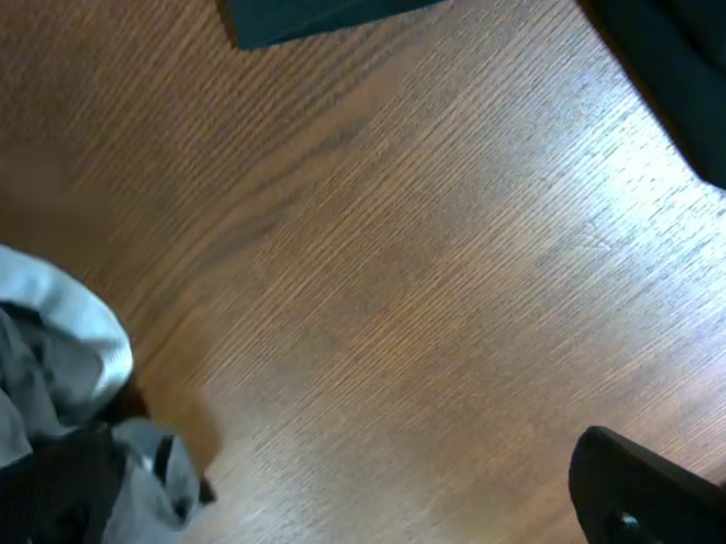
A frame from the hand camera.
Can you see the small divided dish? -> no
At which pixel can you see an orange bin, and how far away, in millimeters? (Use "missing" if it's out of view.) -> missing
Depth of the table at <395, 272> from the viewer? (Use "missing" if it's out of view.) -> ~220 mm
